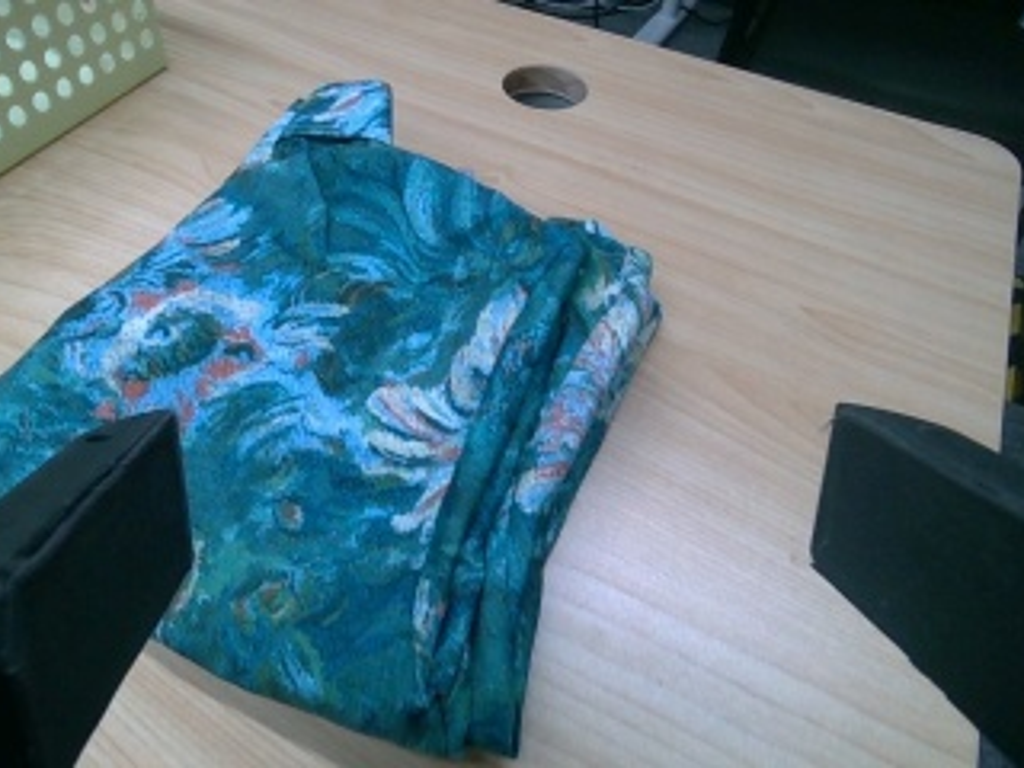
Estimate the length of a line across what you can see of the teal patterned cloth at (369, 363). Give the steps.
Actual size ≈ 19.6 cm
Opposite edges: (182, 654), (484, 186)
Apparent size = sqrt((484 - 182)^2 + (654 - 186)^2) = 557 px
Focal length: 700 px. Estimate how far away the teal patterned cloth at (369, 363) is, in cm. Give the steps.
Distance from the camera = focal length * actual size / apparent size = 700 * 19.6 / 557 = 24.6 cm
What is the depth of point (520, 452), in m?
0.221
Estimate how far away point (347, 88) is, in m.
0.319
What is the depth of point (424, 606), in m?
0.187
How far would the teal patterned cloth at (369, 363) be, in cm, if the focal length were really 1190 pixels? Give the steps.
Distance from the camera = focal length * actual size / apparent size = 1190 * 19.6 / 557 = 41.9 cm
